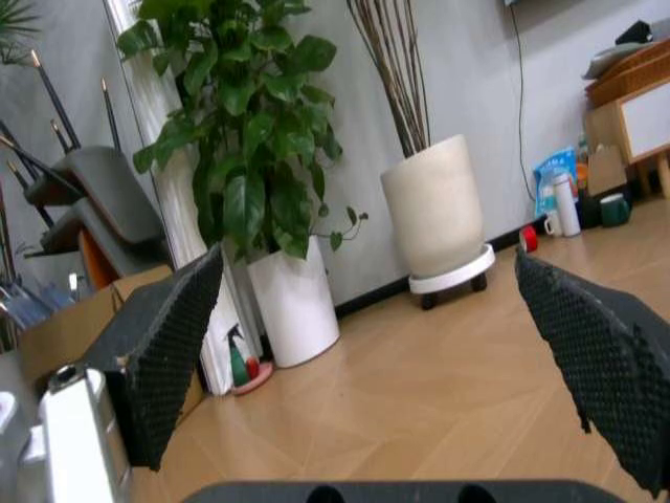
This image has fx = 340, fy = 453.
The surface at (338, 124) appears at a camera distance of 200 cm.
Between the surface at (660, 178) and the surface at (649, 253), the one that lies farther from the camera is the surface at (660, 178).
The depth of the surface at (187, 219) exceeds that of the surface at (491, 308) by 43 cm.
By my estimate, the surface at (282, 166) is 157 cm from the camera.
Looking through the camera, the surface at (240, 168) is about 148 cm away.
